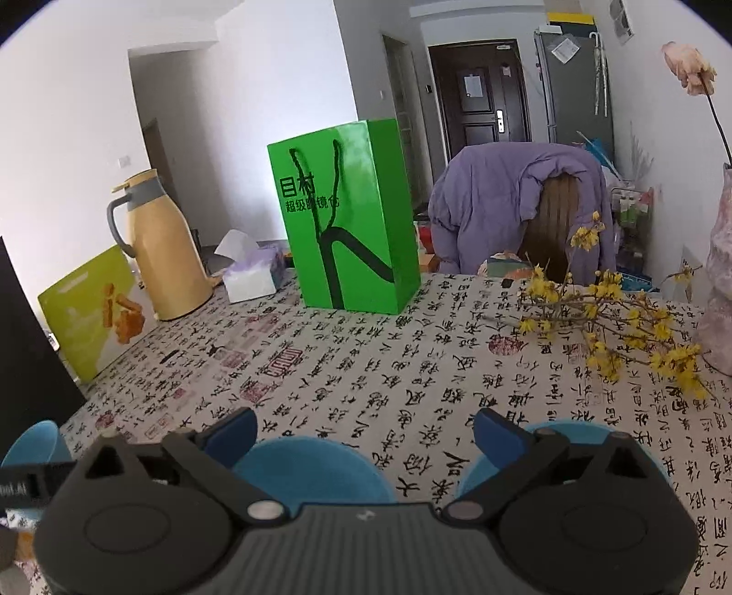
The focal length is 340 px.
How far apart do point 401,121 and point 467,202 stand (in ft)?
9.58

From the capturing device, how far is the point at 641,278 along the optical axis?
1.37m

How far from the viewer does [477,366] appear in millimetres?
380

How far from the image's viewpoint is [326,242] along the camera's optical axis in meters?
0.49

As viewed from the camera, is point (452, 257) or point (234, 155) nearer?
point (452, 257)

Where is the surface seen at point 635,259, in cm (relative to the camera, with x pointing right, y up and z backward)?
(154.6, 41.0, -147.5)

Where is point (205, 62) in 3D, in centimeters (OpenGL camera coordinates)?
(-176.0, 291.2, -250.0)

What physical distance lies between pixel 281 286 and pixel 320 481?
20.14 inches

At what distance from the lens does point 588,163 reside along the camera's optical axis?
0.75 m

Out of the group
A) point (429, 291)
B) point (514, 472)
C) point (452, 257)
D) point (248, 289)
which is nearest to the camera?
point (514, 472)

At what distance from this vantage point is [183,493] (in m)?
0.06

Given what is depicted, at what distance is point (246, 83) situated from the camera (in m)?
2.53

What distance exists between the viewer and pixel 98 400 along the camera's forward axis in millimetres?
452

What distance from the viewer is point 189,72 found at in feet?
8.63

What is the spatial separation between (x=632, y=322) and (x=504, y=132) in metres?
4.68

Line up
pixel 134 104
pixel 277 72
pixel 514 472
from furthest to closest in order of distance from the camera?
pixel 277 72, pixel 134 104, pixel 514 472

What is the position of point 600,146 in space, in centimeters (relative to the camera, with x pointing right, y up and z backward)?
(180.2, 142.1, -187.0)

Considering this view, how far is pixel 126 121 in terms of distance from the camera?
1.88m

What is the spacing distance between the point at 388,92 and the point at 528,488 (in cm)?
362.9

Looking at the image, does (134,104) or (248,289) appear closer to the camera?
(248,289)

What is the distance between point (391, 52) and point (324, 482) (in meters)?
4.19

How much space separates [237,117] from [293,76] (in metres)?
0.83
